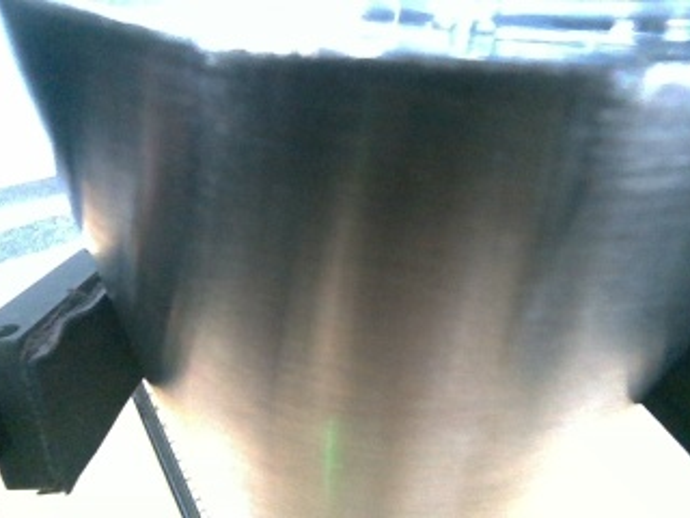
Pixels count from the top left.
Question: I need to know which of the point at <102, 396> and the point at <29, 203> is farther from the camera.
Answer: Looks like the point at <29, 203>.

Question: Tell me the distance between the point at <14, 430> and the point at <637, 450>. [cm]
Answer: Straight line: 32.0 cm.

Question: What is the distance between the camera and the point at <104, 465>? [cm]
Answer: Depth: 26.3 cm.

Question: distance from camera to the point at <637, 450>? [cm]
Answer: 27.8 cm.

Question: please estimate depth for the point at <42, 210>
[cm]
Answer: Close to 161.2 cm.

